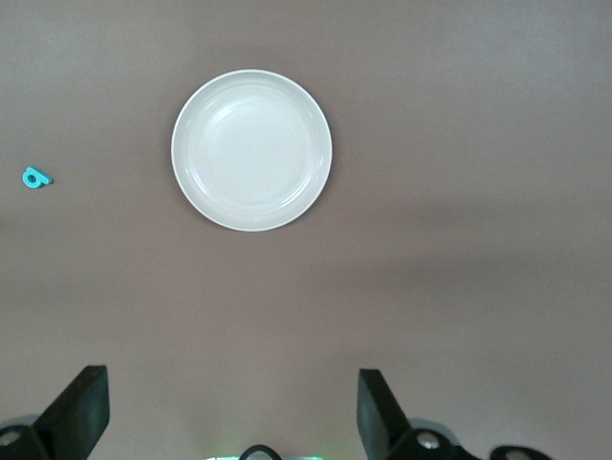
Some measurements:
[INFO] the beige plate distance from lens (millimetres): 545
[INFO] the beige plate est. width (millimetres): 201
